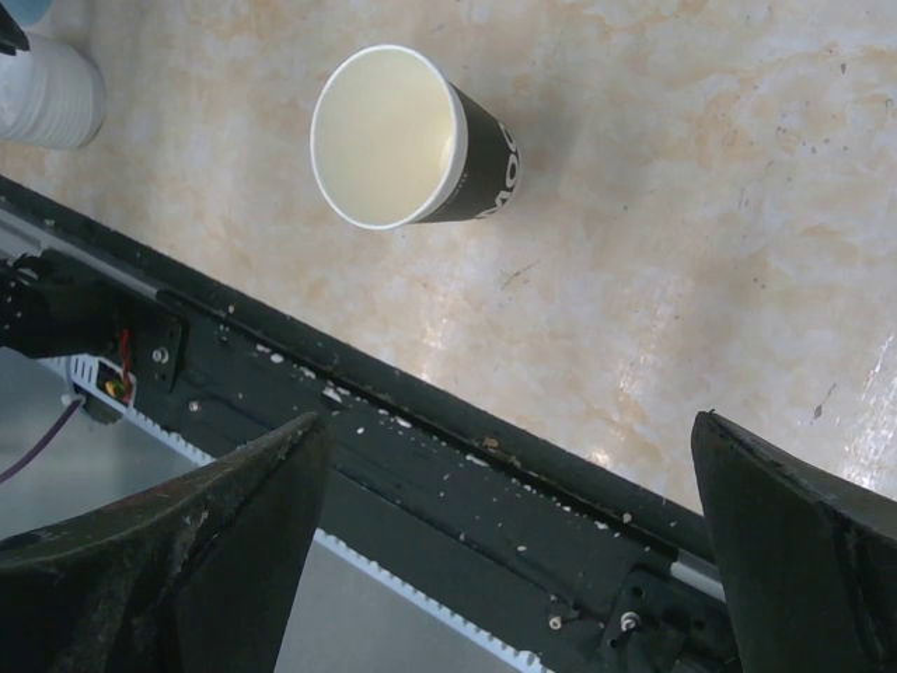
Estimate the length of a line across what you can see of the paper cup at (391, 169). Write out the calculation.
True size ~ 8.6 cm
Opposite edges: (348, 220), (460, 91)
Apparent size = sqrt((460 - 348)**2 + (220 - 91)**2) = 171 px
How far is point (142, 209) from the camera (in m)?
0.528
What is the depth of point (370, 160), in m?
0.339
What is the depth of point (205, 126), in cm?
48.8
